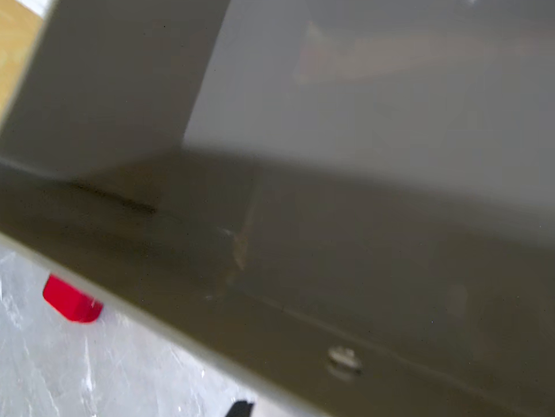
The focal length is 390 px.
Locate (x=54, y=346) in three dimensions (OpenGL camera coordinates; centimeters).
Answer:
(-21.0, -12.2, -39.1)

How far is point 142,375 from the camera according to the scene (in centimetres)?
32.9

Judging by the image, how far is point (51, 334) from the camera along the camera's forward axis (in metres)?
0.398

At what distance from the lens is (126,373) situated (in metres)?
0.339

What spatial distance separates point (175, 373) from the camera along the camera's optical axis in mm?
314

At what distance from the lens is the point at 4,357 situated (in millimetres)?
424

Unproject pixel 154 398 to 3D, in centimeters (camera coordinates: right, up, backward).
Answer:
(-9.5, -13.9, -31.8)

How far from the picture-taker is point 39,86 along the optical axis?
97mm

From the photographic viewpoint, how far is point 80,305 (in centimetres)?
35.4

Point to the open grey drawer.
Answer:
(166, 260)

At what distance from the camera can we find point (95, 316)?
36.9cm
